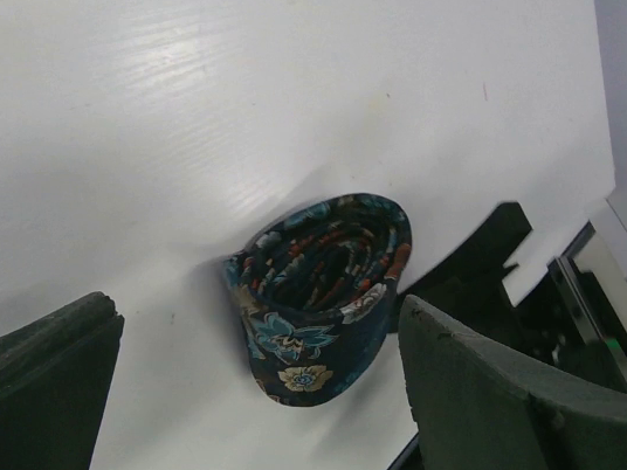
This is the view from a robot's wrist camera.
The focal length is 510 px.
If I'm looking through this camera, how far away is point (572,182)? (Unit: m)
0.606 m
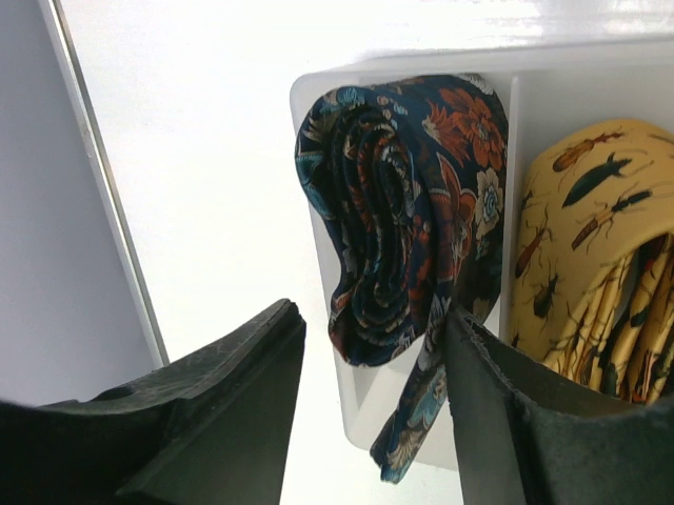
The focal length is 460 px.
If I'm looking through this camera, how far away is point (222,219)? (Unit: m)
0.267 m
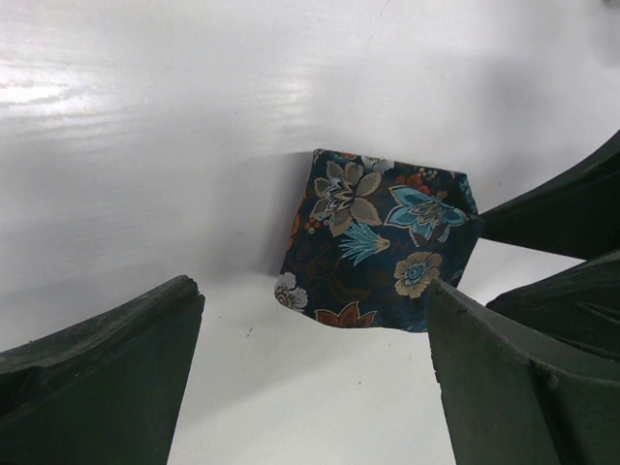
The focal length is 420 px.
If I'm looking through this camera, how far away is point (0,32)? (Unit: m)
0.142 m
